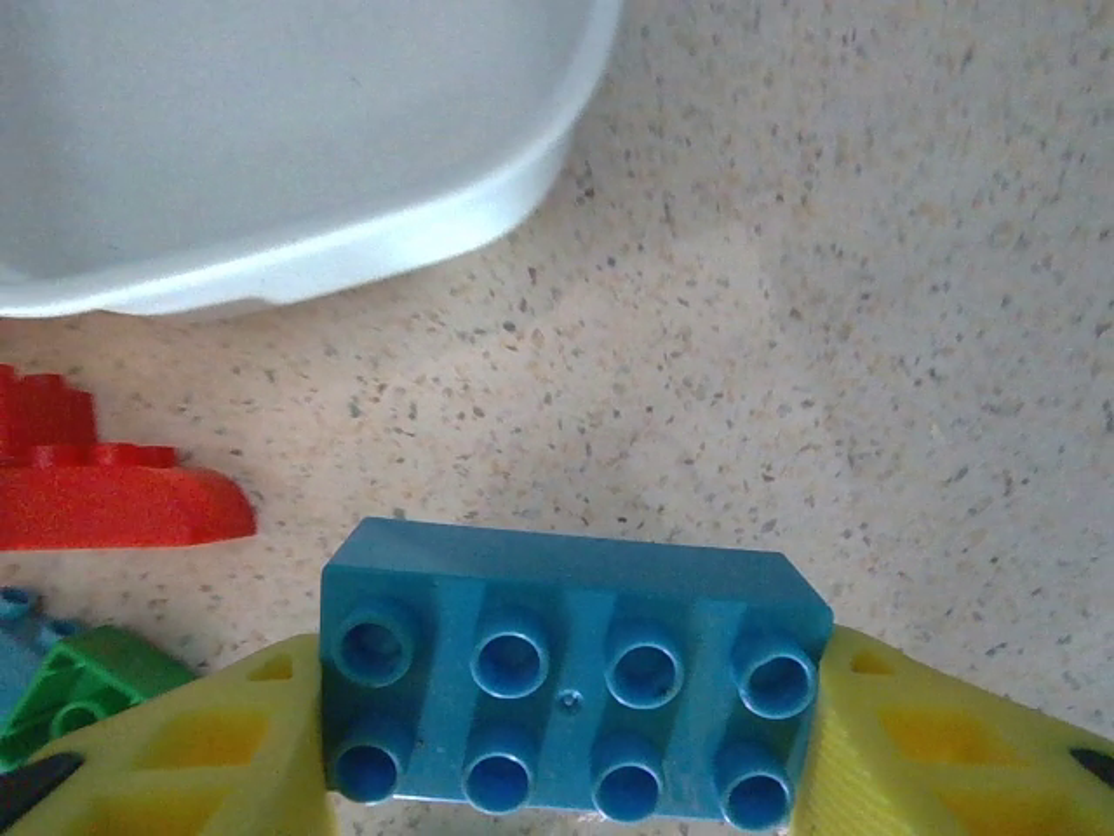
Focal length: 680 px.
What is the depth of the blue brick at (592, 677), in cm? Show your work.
Real size ~ 5.7 cm
Edges: (323, 656), (814, 696)
Apparent size = sqrt((814 - 323)**2 + (696 - 656)**2) = 493 px
Depth = focal length * real size / apparent size = 680 * 5.7 / 493 = 7.9 cm
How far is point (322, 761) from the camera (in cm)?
6.1
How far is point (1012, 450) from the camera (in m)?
0.18
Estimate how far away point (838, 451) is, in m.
0.18
